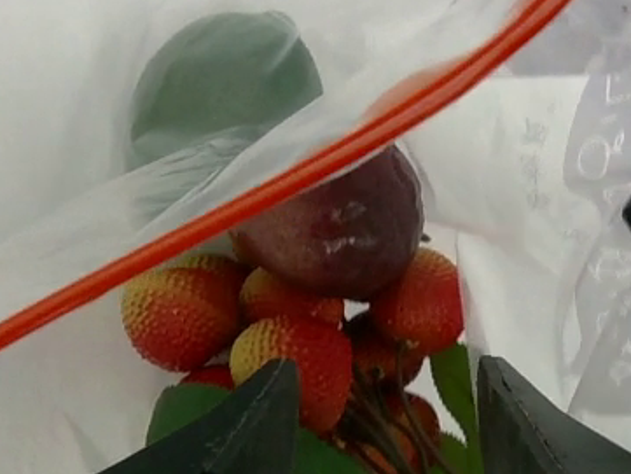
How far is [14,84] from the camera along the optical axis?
10.76 inches

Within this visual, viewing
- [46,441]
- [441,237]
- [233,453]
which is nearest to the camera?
[233,453]

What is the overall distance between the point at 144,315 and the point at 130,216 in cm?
6.2

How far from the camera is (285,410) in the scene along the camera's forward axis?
0.133 m

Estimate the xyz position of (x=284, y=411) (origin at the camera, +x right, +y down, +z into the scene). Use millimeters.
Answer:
(-6, 34, 131)

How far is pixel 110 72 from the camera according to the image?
0.290m

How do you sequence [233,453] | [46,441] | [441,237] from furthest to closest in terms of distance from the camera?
1. [441,237]
2. [46,441]
3. [233,453]

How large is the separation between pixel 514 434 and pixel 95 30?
25.1 centimetres

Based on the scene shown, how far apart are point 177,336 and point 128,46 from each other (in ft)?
0.443

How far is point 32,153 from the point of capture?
27.3 centimetres

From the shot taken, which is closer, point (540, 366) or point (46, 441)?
point (46, 441)

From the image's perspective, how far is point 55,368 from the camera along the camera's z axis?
26.5 cm

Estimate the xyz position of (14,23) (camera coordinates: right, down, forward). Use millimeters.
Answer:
(-114, -81, 277)

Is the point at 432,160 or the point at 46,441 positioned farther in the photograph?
the point at 432,160

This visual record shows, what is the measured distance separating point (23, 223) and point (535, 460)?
9.09 inches

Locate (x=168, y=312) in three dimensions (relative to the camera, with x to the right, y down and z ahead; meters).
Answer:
(-0.047, 0.024, 0.223)

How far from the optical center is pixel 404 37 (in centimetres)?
35.9

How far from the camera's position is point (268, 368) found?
0.137 meters

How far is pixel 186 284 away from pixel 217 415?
0.395 ft

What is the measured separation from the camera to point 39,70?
278 mm

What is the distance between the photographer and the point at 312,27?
335 mm

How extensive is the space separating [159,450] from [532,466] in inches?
2.00
